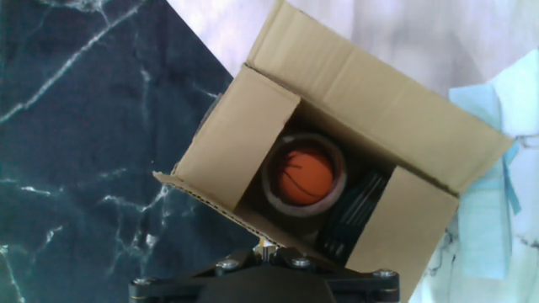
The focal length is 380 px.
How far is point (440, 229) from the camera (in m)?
0.297
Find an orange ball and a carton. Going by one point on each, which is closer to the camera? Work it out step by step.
Orange ball: at (306, 176), depth ≈ 38.2 cm
Carton: at (312, 81), depth ≈ 29.3 cm
Compare the depths: 29.3 < 38.2
Closer to the camera: carton
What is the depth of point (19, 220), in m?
0.440
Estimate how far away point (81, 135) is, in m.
0.444
